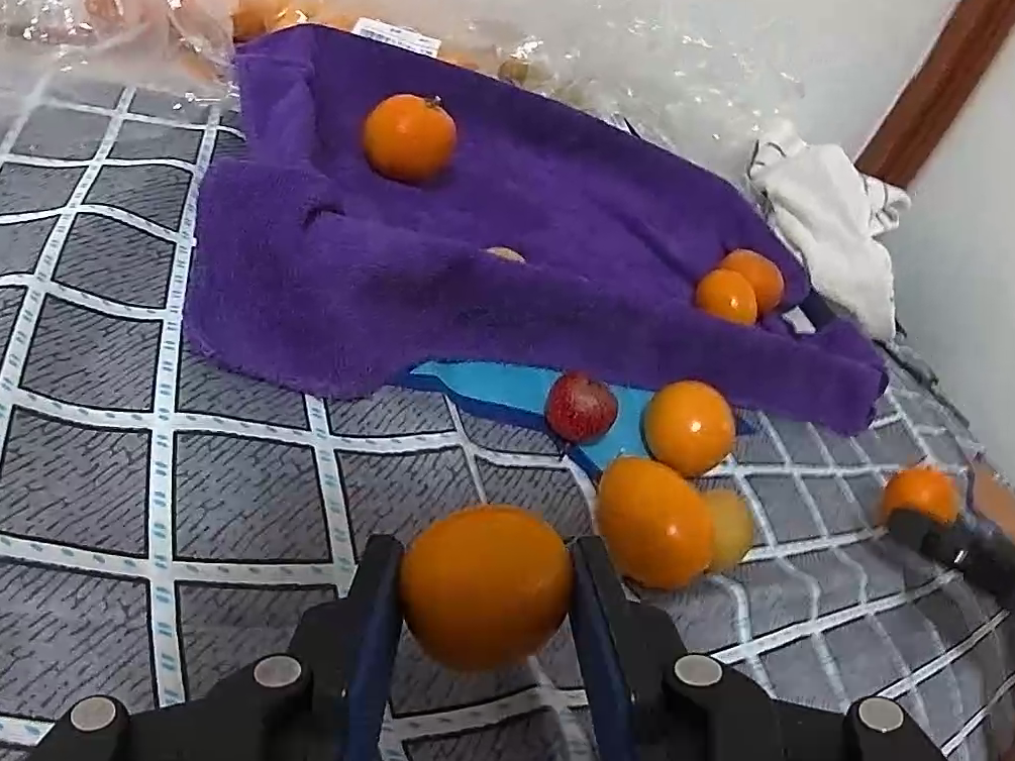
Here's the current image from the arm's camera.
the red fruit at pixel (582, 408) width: 23 mm
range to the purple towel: 159 mm
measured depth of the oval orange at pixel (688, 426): 209 mm
